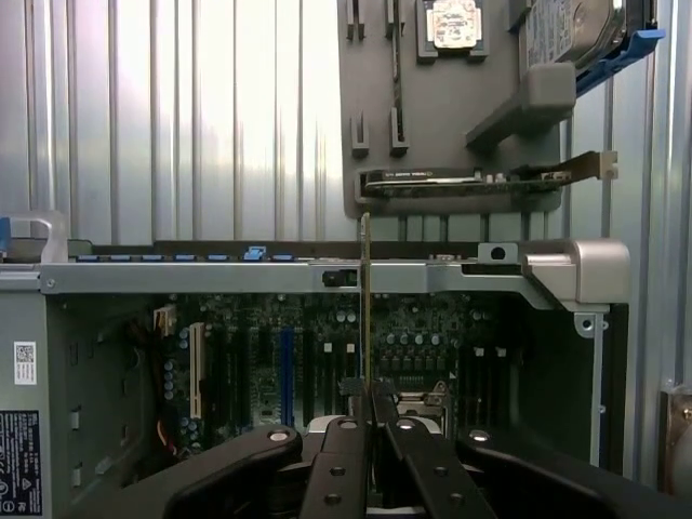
Input: The point at [473, 104] is how far from the motherboard at [302, 346]?
[A] 0.14 meters
[B] 0.07 meters
[C] 0.28 meters
Output: C
Input: If I'm looking through this camera, how far away is the motherboard at [302, 346]?
[A] 0.40 meters
[B] 1.77 meters
[C] 0.84 meters
Output: A
Input: What depth does the camera see the point at [473, 104] at?
[A] 0.77 meters
[B] 1.50 meters
[C] 2.91 meters
[D] 0.40 meters
Output: D
